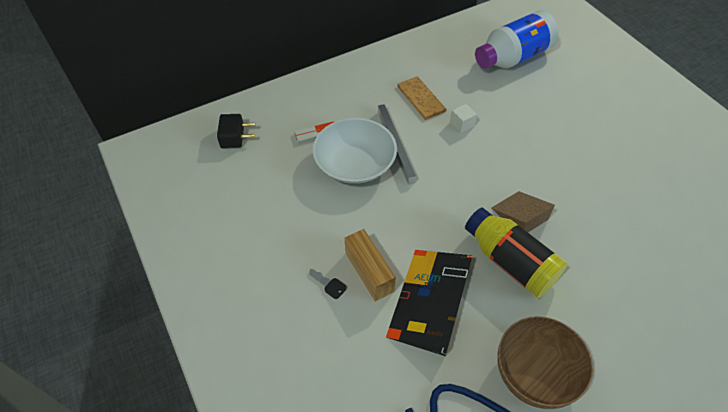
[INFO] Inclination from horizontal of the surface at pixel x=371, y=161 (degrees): 1°
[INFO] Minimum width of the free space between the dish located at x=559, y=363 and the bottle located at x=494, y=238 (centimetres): 3 cm
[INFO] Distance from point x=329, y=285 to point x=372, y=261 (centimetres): 5 cm
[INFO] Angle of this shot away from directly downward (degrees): 36°
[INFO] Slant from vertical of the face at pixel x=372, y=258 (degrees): 90°
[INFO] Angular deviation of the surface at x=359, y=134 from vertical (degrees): 46°
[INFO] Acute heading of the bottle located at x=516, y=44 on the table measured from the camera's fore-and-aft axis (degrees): 58°
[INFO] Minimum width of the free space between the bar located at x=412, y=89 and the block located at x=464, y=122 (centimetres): 2 cm
